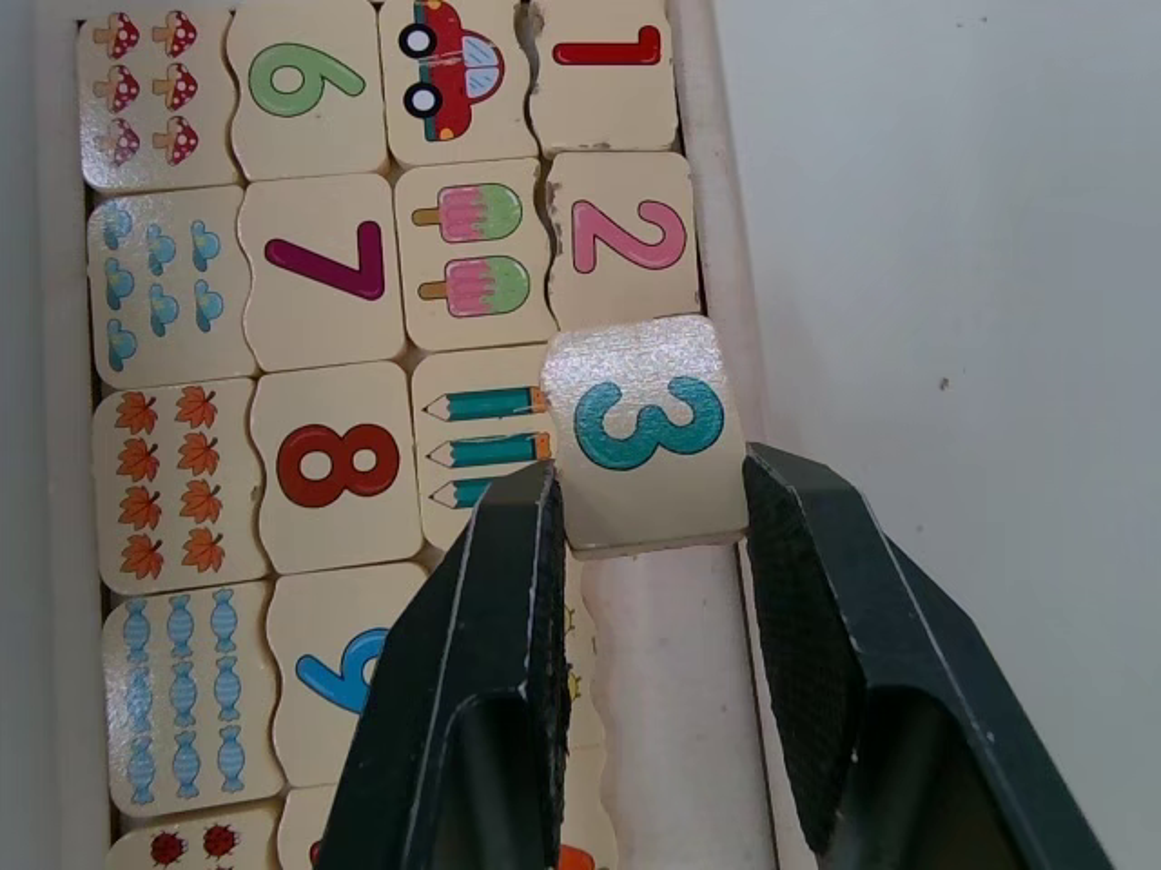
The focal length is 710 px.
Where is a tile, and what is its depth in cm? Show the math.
Position in the image: (323, 307)
Edges: (311, 178), (327, 366)
Size in pixels = √((327 - 311)² + (366 - 178)²) = 189 px
Real size ≈ 3.5 cm
Distance = focal length × real size / size in pixels = 710 × 3.5 / 189 = 13.1 cm
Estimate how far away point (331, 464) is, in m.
0.12
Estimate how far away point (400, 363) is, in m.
0.13
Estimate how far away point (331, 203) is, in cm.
12.9
